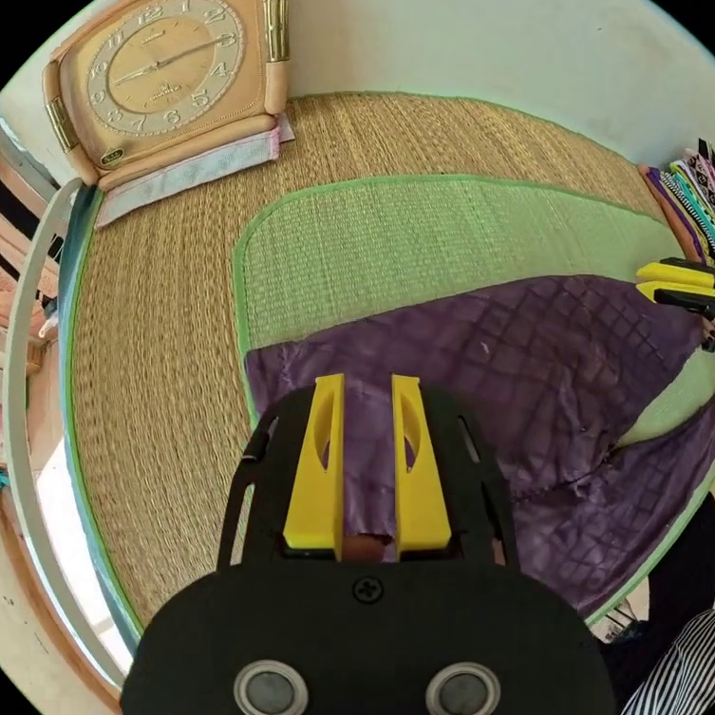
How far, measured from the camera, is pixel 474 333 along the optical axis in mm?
265

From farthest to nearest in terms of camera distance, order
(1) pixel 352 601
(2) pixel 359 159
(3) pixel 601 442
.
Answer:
(2) pixel 359 159 > (3) pixel 601 442 > (1) pixel 352 601

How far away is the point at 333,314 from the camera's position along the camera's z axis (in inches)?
10.91

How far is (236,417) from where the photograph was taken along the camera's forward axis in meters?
0.25

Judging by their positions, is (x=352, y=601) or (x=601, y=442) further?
(x=601, y=442)

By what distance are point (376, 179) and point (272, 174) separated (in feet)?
0.48

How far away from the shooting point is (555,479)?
232 millimetres

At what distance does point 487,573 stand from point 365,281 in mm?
279

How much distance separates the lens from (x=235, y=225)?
0.30 metres

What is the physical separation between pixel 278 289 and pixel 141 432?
0.23 m

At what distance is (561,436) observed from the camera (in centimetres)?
24.3

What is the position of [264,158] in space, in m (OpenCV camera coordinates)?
(-0.129, -0.278, 0.303)

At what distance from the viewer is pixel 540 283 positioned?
0.29 meters

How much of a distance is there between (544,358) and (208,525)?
423mm

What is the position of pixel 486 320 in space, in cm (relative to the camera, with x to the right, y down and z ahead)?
(13.9, -4.3, 26.8)

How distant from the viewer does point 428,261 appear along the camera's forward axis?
0.973 ft

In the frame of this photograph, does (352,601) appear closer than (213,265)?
Yes

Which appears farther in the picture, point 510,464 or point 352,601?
point 510,464

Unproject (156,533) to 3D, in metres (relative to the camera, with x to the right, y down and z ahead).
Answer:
(-0.240, 0.194, 0.214)

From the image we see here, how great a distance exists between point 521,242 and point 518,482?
31.1 centimetres

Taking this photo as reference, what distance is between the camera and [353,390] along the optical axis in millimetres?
244

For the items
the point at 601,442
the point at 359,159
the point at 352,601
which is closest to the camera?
the point at 352,601

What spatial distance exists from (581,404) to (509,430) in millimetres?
118
